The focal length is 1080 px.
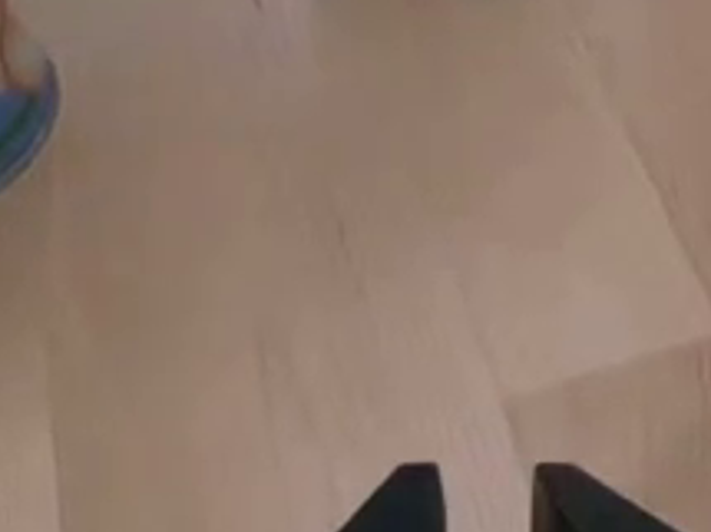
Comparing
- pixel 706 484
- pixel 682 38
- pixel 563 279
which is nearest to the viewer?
pixel 706 484

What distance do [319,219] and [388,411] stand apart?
0.05 metres

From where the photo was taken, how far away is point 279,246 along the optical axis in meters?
0.25

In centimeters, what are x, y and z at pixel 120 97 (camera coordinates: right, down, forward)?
(-6.1, -4.3, 28.5)

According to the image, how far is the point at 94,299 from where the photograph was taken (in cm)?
25.0

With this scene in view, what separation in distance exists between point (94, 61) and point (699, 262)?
0.17m

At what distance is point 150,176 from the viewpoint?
0.27 m

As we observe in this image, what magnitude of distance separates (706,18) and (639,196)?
0.06m

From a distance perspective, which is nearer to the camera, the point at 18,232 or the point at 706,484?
the point at 706,484

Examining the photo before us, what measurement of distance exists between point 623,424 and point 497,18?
0.382ft

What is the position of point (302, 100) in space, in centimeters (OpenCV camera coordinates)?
(-1.3, -4.1, 27.1)

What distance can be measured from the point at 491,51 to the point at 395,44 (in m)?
0.03

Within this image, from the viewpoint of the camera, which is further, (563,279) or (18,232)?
(18,232)

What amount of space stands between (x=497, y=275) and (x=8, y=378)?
11.1 cm

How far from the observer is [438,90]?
0.868 ft

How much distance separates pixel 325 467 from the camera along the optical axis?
0.703 feet

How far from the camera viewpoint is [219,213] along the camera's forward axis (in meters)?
0.26

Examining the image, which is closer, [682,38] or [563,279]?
[563,279]

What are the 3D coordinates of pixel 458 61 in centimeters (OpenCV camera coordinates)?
(2.6, -5.0, 26.9)

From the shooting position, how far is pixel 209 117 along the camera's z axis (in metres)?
0.28

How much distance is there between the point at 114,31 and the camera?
0.30 metres

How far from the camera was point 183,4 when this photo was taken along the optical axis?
30.0 centimetres

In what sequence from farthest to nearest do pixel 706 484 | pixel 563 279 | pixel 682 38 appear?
pixel 682 38
pixel 563 279
pixel 706 484
